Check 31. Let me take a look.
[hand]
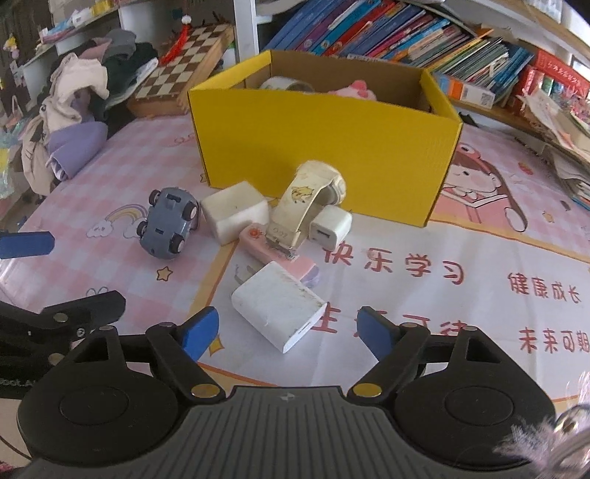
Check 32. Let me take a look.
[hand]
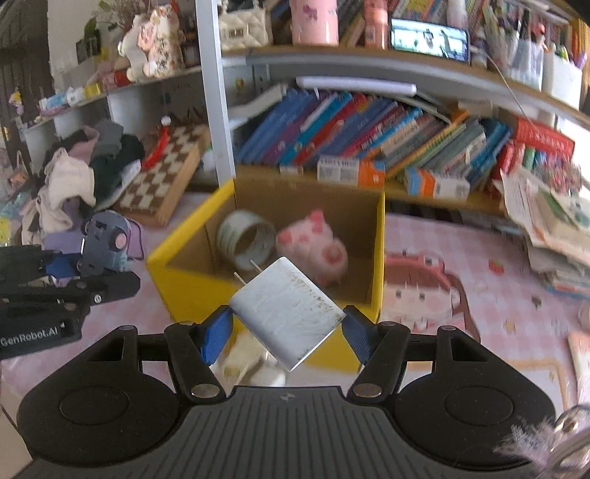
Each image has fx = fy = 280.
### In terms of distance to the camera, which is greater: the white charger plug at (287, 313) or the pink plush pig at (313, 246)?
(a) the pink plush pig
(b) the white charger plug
(a) the pink plush pig

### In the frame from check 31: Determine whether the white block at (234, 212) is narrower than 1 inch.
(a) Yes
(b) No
(b) No

